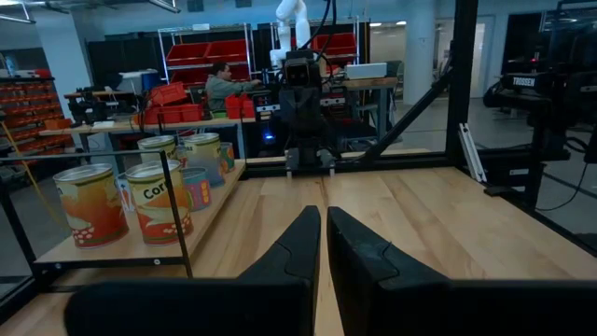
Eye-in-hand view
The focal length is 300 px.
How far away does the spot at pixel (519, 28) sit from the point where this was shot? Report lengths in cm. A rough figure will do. Its depth is about 474 centimeters.
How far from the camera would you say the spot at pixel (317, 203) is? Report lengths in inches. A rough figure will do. About 24 inches from the camera.
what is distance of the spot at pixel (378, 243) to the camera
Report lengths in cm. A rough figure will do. It's roughly 8 centimeters from the lens.
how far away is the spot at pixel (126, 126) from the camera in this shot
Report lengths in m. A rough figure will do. 2.50 meters.
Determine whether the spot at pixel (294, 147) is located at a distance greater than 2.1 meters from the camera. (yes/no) No.
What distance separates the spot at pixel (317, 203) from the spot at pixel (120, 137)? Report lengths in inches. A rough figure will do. Straight line: 103 inches.
